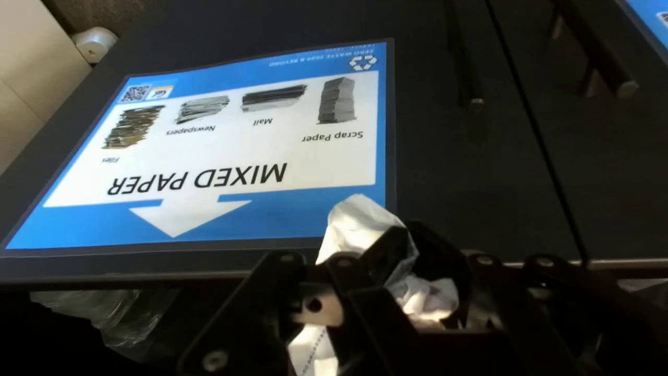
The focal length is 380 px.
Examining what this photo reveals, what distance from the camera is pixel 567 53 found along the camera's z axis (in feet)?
0.949

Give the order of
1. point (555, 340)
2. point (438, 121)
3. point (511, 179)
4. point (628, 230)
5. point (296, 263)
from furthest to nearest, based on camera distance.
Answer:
point (438, 121)
point (511, 179)
point (628, 230)
point (296, 263)
point (555, 340)

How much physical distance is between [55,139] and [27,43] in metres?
0.537

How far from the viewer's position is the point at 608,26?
0.300 m

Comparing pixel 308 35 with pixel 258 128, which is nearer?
pixel 258 128

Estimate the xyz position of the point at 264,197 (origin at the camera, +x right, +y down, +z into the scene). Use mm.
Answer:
(-48, 5, 258)

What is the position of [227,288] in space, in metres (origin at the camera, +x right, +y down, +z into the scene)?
(-0.068, 0.061, 0.241)

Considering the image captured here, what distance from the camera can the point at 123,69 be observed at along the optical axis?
1.434 feet

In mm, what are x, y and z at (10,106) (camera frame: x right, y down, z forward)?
(-587, -151, 691)

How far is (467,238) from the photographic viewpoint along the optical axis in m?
0.209

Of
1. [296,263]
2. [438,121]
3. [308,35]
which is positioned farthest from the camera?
[308,35]

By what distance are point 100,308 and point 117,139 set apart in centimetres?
16.4

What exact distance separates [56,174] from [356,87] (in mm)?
267

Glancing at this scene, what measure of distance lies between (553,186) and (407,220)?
85 millimetres

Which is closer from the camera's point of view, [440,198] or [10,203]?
[440,198]

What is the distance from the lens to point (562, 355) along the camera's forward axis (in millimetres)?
76

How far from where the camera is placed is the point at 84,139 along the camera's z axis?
0.355m

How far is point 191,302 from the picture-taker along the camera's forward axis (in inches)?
18.57

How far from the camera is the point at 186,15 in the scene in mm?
505

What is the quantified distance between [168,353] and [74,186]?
0.249 metres

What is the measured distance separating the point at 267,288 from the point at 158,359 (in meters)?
0.431

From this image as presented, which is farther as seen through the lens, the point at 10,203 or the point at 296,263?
the point at 10,203

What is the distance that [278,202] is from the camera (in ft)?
0.829
